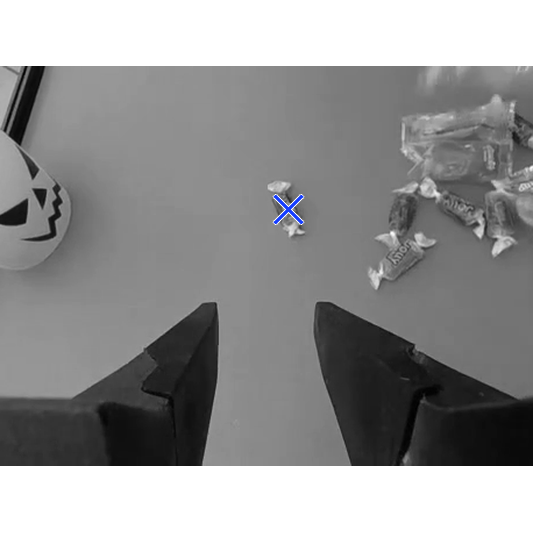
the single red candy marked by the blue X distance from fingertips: 217 mm
